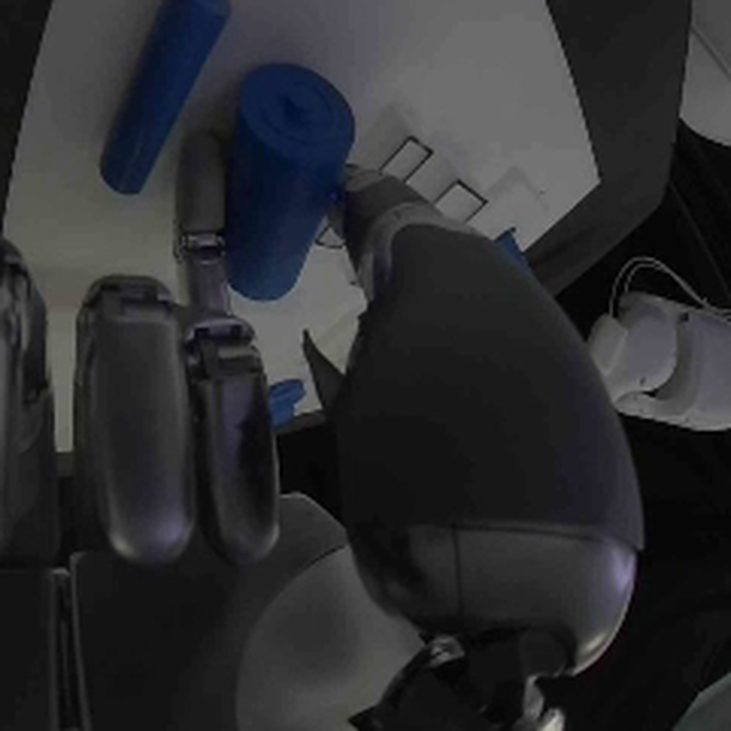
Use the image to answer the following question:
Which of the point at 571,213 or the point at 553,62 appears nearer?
the point at 553,62

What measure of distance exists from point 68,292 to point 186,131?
73 mm

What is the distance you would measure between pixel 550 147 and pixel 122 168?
9.16 inches

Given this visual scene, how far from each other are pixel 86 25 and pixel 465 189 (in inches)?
5.99

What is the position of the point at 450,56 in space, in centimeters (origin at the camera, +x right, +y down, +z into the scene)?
(3.4, -8.6, 12.9)

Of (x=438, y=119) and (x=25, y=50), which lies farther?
(x=438, y=119)

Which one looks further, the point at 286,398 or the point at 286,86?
the point at 286,398

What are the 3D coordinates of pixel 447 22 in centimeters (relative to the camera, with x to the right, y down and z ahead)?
(3.1, -8.8, 11.6)

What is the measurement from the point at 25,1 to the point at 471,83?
15.3 centimetres

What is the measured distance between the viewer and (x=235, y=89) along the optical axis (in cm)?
9.9

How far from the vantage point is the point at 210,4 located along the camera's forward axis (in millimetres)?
66

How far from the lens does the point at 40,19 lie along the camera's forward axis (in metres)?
0.055

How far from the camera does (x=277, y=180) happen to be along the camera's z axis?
0.095m

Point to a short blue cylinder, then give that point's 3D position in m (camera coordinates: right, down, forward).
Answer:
(286, 177), at (-0.019, -0.037, 0.095)

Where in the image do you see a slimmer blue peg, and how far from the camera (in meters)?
[165, 80], 0.072 meters

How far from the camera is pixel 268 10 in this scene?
85mm

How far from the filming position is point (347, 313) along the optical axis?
277 millimetres

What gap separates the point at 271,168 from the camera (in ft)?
0.303

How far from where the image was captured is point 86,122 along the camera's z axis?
0.266 feet
